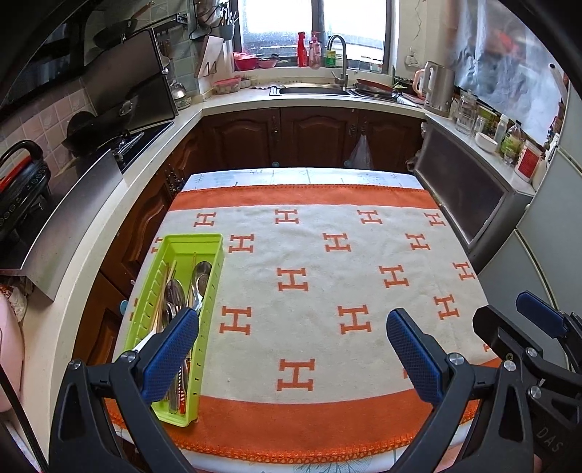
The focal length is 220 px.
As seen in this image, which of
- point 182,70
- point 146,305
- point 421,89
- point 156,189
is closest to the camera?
point 146,305

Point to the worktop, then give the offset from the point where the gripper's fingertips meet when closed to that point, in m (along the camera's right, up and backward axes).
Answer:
(327, 276), offset (0.061, -0.013, -0.228)

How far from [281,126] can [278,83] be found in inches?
20.28

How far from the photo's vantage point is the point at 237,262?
1.247 ft

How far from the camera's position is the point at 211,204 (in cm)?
48.7

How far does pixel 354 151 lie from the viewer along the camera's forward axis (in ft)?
3.283

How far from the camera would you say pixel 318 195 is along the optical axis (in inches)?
19.57

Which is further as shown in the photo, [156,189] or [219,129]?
[219,129]

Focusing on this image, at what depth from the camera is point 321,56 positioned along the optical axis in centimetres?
104.9

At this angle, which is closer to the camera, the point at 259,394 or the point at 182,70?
the point at 259,394

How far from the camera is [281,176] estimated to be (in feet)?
1.836

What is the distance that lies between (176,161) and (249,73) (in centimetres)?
92.3

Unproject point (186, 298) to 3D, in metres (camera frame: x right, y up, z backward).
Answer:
(-0.166, -0.083, -0.327)

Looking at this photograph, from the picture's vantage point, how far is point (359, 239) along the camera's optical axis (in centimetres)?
41.0

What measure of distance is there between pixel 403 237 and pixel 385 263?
0.290ft

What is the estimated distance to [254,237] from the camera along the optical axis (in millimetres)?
417

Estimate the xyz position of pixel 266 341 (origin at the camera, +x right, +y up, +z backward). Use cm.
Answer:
(-3.3, -13.2, -29.0)

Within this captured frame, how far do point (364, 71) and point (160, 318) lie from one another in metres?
1.682
